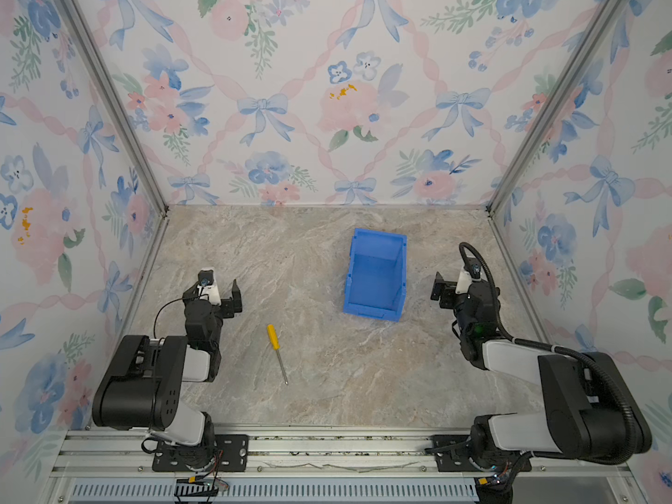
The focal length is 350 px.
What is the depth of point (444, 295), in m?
0.835
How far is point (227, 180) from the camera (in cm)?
117.2
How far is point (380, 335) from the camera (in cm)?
93.1
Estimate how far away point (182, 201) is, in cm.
124.5
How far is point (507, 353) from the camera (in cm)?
60.4
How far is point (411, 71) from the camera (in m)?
0.900
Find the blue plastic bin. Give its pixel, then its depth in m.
(378, 267), 1.064 m
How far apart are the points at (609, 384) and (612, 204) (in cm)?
53.0
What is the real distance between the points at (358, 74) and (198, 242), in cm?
69.7
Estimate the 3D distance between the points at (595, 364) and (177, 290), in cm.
94.8
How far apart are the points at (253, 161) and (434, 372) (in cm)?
81.0
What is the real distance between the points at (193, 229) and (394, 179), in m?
0.698
